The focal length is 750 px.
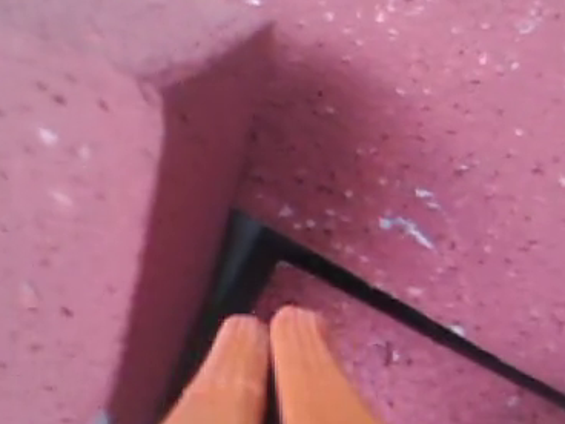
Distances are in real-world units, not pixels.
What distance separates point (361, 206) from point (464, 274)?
0.090 feet

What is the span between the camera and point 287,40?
17.1 centimetres

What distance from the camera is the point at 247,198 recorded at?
0.567 feet

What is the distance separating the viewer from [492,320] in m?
0.171

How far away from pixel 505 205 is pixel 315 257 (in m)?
0.044

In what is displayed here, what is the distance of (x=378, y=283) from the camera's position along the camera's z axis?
0.173m

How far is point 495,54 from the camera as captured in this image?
0.166 meters

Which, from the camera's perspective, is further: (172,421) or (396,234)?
(396,234)

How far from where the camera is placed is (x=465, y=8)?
0.546 feet

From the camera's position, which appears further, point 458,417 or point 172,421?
point 458,417

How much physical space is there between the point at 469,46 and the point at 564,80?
21mm

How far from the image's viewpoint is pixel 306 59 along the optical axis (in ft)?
0.561

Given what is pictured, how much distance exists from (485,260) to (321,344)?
77mm

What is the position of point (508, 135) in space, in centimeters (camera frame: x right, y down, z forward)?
(5.0, -1.7, 16.6)

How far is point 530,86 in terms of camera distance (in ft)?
0.541

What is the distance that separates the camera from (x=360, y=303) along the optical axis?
0.566 ft

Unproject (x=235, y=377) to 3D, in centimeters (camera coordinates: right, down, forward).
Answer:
(-0.6, 2.0, 9.5)

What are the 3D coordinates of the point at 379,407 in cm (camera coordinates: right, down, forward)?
(2.2, 4.4, 17.4)

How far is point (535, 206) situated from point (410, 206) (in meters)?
0.027

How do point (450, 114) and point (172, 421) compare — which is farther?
point (450, 114)
